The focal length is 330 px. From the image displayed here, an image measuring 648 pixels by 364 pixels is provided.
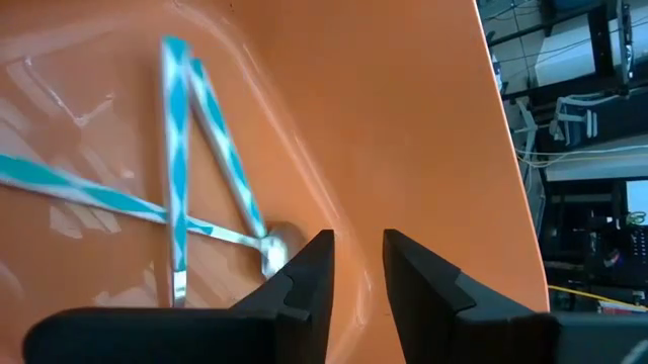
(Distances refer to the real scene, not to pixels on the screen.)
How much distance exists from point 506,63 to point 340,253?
127.78 inches

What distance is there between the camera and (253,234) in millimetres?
188

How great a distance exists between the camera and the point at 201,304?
0.168 metres

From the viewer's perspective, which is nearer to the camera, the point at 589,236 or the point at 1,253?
the point at 1,253

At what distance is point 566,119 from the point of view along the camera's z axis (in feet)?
10.263

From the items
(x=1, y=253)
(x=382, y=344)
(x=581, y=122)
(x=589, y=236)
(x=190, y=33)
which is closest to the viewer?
(x=1, y=253)

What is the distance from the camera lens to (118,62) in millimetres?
145

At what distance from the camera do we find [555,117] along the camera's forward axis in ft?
10.410

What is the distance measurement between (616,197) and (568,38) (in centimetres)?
152.2

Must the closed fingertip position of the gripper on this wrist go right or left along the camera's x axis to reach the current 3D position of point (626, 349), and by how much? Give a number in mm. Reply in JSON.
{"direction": "right", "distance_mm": 23}

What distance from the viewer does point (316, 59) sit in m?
0.168

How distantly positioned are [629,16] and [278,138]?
2619 millimetres

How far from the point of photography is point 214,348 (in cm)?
3.6

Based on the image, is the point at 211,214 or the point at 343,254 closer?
the point at 211,214

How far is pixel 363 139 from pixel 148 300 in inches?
5.27

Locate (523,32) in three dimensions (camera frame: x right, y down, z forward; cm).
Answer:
(147.7, -114.9, 243.2)

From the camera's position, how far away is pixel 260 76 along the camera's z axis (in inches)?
7.45

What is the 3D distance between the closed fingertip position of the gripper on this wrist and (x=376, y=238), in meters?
0.118

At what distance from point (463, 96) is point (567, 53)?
337.4 centimetres

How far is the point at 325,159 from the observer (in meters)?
0.205

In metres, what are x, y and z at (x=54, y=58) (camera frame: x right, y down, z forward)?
(-0.108, -0.051, 0.129)

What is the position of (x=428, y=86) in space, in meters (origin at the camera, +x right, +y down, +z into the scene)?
(0.046, -0.045, 0.148)

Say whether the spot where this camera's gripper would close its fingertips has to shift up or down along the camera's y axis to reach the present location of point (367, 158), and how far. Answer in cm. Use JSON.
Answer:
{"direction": "up", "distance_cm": 3.5}

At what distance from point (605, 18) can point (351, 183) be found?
252.8cm

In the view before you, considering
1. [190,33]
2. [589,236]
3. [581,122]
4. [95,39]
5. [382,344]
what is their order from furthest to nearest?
[581,122], [589,236], [382,344], [190,33], [95,39]

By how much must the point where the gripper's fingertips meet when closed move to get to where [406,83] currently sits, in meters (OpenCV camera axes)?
(0.027, -0.067, 0.042)

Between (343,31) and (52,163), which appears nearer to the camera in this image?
(52,163)
